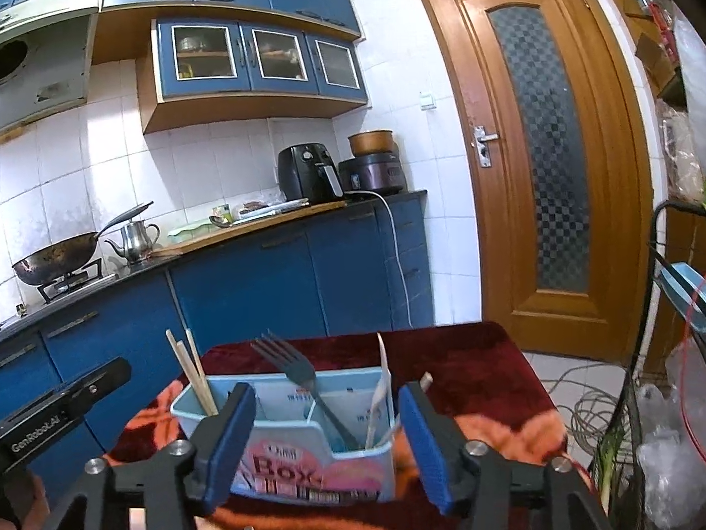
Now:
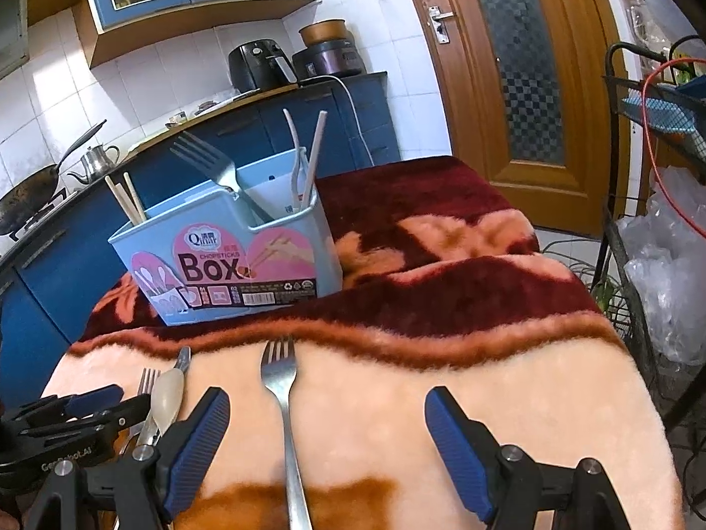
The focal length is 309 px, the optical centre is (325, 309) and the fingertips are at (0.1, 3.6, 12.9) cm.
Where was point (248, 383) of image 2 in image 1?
out of view
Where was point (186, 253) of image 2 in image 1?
[261, 456]
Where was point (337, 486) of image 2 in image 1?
out of view
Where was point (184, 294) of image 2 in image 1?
[249, 478]
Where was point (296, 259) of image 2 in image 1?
[368, 478]
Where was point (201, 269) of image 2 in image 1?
[274, 470]
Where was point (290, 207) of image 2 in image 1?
[370, 433]
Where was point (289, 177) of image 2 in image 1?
[368, 396]
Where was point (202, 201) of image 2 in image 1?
[292, 428]
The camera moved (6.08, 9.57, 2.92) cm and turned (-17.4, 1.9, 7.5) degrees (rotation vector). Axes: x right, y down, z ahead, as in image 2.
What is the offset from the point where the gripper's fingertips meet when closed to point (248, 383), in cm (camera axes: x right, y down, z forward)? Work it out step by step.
Same point in image 1: out of view, so can't triangulate
Estimated depth: about 19.3 cm
Right of the camera: about -5.0 cm
Down from the camera: about 4.8 cm
From the fingertips = (right, down, depth) - fingertips = (-5.0, 4.8, 19.3) - (0.1, 3.6, 12.9) = (-5.1, 1.2, 6.4) cm
Is that point where the fingertips would close? no
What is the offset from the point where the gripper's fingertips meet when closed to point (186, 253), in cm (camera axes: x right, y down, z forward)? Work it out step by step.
Same point in image 1: (261, 456)
Lens distortion: too large to triangulate
Estimated depth: about 22.1 cm
Right of the camera: about -10.9 cm
Down from the camera: about -4.3 cm
From the fingertips = (right, down, depth) - fingertips = (-10.9, -4.3, 22.1) - (0.1, 3.6, 12.9) = (-11.0, -7.9, 9.2) cm
Is that point where the fingertips would close? no
